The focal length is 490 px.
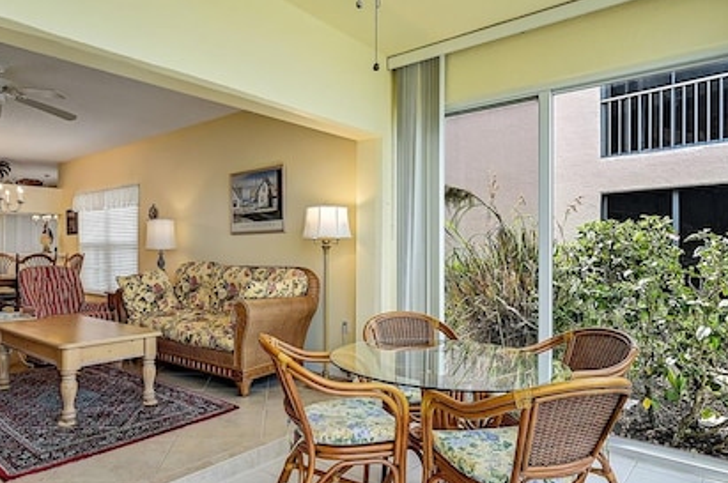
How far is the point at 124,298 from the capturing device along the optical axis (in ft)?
15.4

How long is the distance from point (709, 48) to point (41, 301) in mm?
6040

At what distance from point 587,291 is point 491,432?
1.68m

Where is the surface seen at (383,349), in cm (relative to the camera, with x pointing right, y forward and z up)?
(9, 277, -61)

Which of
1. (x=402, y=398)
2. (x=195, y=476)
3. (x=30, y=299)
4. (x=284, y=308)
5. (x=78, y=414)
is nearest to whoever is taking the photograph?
(x=402, y=398)

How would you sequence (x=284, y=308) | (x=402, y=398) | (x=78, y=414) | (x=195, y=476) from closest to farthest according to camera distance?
1. (x=402, y=398)
2. (x=195, y=476)
3. (x=78, y=414)
4. (x=284, y=308)

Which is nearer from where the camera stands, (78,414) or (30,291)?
(78,414)

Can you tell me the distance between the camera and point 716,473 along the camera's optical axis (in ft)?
9.74

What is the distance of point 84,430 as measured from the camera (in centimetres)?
291

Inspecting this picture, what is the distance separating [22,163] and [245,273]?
19.6 ft

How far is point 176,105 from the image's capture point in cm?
515

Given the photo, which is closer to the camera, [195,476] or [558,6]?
[195,476]

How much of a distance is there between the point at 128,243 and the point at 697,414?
22.4ft

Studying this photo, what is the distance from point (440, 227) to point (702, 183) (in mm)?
1630

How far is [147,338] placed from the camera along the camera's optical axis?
3487 mm

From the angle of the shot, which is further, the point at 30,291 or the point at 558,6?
the point at 30,291

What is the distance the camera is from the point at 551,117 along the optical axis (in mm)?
3569

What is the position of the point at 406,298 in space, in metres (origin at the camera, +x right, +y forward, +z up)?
(0.32, 4.03, -0.46)

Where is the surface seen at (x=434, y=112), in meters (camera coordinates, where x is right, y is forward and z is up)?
(0.53, 3.97, 1.02)

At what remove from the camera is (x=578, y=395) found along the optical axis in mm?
1629

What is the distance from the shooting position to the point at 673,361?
3223mm

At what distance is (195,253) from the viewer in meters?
5.94

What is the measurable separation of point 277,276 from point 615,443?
9.36 feet
